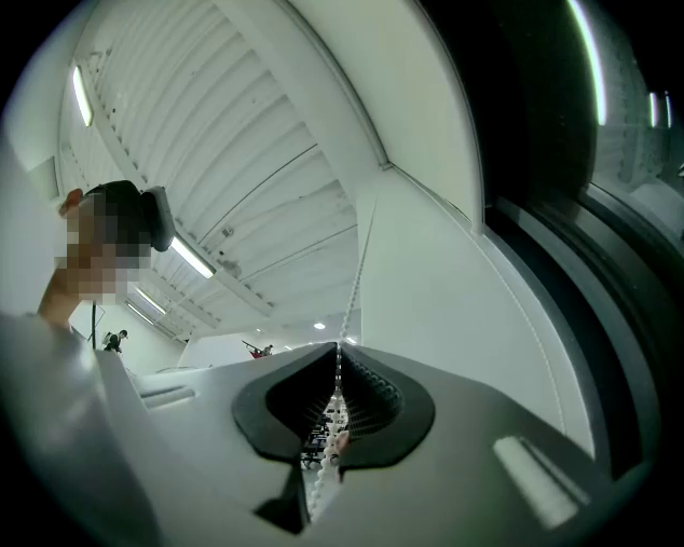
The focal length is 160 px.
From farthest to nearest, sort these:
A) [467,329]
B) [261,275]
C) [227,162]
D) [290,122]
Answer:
[261,275]
[227,162]
[290,122]
[467,329]

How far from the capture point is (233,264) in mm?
1285

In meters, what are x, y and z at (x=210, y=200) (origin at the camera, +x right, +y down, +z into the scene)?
(-1.237, -0.681, 1.207)

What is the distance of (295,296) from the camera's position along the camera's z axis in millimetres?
2105

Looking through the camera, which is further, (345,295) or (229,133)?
(345,295)

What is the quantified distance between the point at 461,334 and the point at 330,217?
1316 millimetres

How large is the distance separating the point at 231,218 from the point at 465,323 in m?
1.79

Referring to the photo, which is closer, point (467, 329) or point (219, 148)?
point (467, 329)

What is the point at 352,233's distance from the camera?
4.662ft

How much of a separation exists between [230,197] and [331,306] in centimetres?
153.2

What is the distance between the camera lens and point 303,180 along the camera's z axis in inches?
43.79

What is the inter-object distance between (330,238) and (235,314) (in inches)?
94.89

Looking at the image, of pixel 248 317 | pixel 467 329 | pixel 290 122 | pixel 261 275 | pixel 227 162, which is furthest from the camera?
pixel 248 317

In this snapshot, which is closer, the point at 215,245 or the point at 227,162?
the point at 227,162

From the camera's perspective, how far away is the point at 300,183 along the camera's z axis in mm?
1132

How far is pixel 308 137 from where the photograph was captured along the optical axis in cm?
88.8

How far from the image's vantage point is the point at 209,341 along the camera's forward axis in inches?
134.33

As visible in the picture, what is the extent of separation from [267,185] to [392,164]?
3.198 ft

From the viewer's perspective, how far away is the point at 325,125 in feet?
2.22

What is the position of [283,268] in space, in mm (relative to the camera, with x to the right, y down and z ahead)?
(-657, -58, 1761)

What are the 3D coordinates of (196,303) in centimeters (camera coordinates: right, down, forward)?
(-285.9, 62.0, 257.5)

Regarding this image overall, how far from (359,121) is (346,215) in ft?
2.42

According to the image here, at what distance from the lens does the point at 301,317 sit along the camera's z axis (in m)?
2.02
